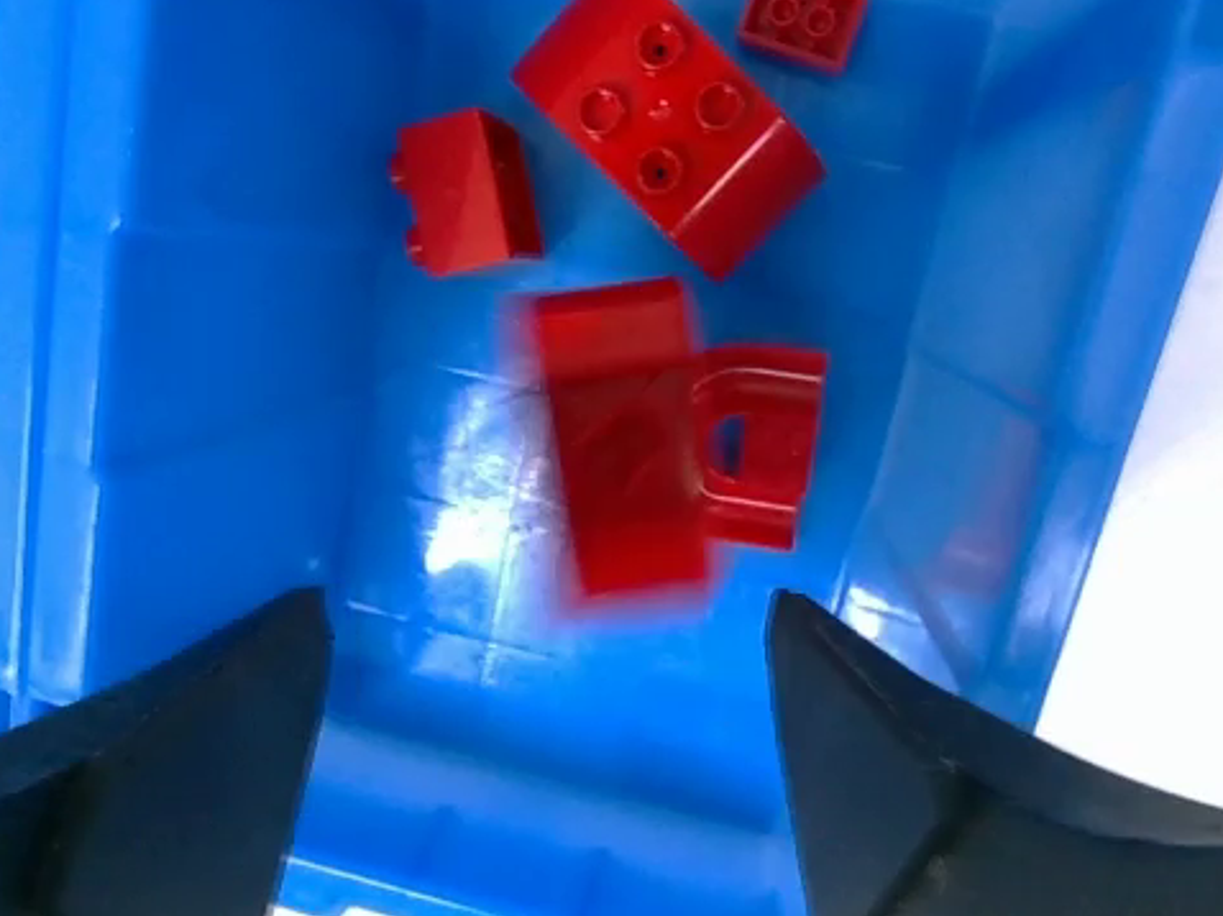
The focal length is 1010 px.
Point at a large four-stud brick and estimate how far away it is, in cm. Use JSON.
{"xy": [663, 113], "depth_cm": 19.3}
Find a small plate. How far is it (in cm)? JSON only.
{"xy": [804, 14], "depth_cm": 21.3}
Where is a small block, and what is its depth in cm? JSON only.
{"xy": [464, 190], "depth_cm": 20.9}
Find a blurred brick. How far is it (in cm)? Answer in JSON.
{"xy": [617, 431], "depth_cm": 19.3}
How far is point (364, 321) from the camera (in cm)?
23.8
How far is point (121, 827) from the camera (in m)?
0.086
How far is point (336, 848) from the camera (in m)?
0.231
